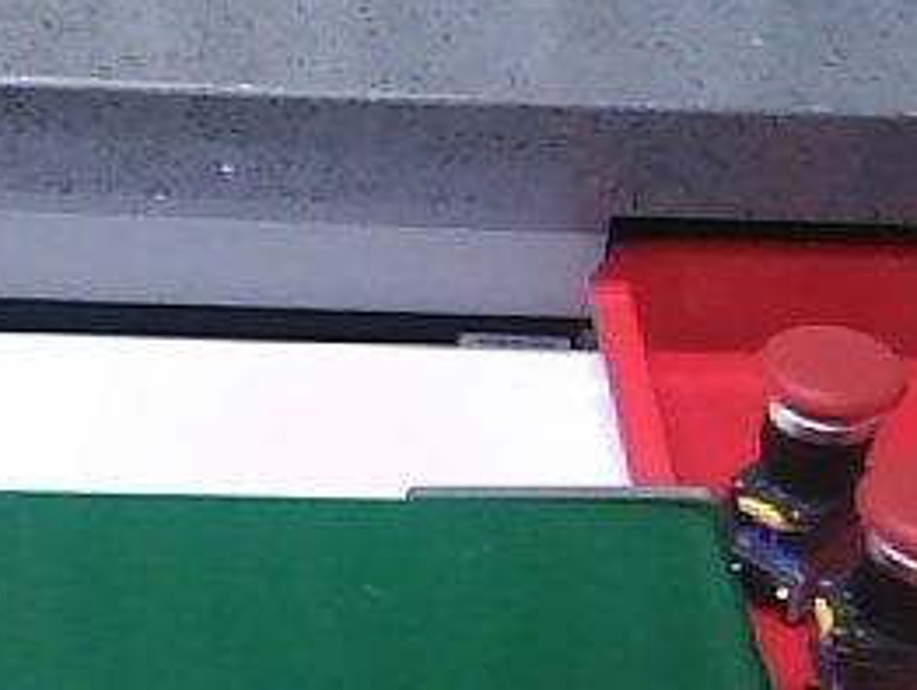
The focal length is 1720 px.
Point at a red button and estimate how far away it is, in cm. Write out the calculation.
Position in the image: (831, 373)
Opposite edges: (764, 374), (904, 374)
Size in the image = 904 - 764 = 140 px
Actual size: about 3.5 cm
Distance = focal length * actual size / size in the image = 1720 * 3.5 / 140 = 43.0 cm
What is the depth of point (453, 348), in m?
0.594
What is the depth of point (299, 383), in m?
0.577
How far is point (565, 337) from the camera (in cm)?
60.2
